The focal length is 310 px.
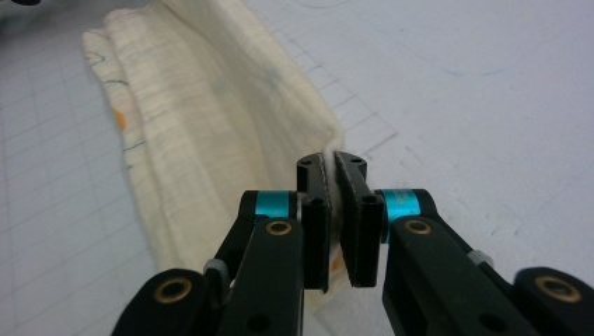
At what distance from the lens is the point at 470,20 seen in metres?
0.228

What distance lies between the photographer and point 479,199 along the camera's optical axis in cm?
15.0

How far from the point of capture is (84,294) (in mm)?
144

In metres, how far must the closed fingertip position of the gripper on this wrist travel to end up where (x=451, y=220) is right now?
0.076

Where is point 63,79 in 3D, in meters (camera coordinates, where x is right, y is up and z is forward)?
(-0.186, 0.071, 0.241)

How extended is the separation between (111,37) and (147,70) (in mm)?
67

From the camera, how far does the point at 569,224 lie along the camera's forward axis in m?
0.138

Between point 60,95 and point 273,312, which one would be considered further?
point 60,95

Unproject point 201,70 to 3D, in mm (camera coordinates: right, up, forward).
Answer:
(-71, 72, 226)

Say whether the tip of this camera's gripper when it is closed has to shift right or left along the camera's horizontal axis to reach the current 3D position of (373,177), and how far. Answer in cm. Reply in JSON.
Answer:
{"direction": "right", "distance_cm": 3.2}

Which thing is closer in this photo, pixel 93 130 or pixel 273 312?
pixel 273 312

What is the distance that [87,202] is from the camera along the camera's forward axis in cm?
17.4

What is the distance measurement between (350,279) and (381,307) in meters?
0.057

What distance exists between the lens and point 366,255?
80mm

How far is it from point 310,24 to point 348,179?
0.644 ft

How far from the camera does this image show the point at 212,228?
5.94 inches

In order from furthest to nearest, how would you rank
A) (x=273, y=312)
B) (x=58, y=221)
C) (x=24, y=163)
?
(x=24, y=163) → (x=58, y=221) → (x=273, y=312)

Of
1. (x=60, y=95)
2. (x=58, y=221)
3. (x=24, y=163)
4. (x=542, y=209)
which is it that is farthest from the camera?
(x=60, y=95)

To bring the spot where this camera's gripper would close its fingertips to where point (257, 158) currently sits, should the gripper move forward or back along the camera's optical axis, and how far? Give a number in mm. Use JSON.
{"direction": "forward", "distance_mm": 66}

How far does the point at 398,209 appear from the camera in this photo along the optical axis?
80 millimetres

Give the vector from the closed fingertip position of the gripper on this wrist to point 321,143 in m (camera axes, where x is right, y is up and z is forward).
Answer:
(0.003, 0.018, 0.035)

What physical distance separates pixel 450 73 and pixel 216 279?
0.199 metres

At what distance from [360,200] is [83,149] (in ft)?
0.646

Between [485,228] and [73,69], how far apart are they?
0.311 metres

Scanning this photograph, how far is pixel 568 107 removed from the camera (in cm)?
17.5

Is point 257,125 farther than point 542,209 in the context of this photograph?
Yes

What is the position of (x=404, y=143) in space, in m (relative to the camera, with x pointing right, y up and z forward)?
(0.061, 0.014, 0.173)
